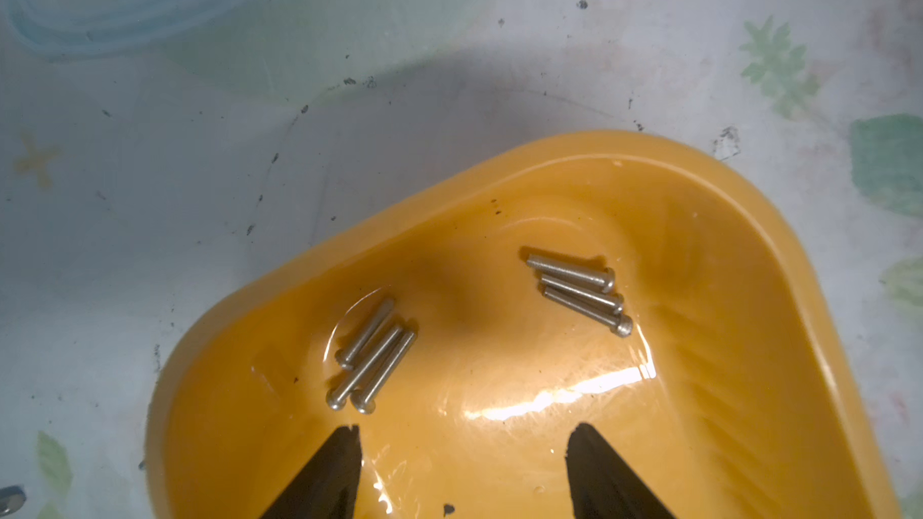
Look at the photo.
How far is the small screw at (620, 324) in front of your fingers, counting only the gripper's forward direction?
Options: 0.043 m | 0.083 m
0.043 m
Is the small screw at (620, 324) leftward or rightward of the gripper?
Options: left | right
right
